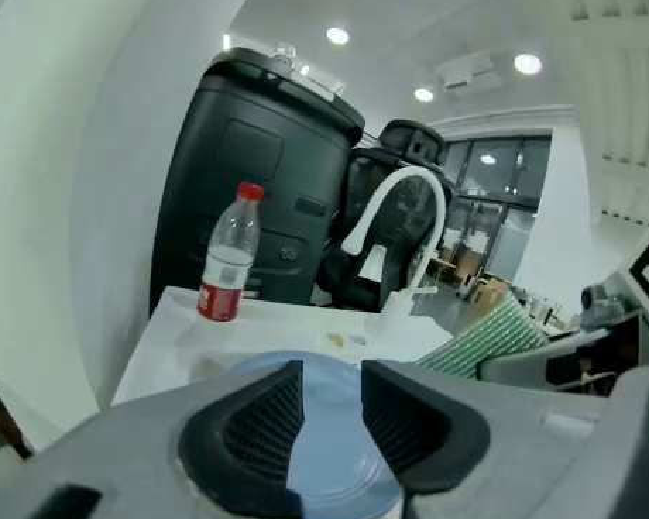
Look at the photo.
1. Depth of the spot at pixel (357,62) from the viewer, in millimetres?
The spot at pixel (357,62) sits about 4275 mm away.
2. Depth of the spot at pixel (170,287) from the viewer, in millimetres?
The spot at pixel (170,287) sits about 320 mm away.
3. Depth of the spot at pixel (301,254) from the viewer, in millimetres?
The spot at pixel (301,254) sits about 677 mm away.
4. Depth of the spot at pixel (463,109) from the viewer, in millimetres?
The spot at pixel (463,109) sits about 4278 mm away.
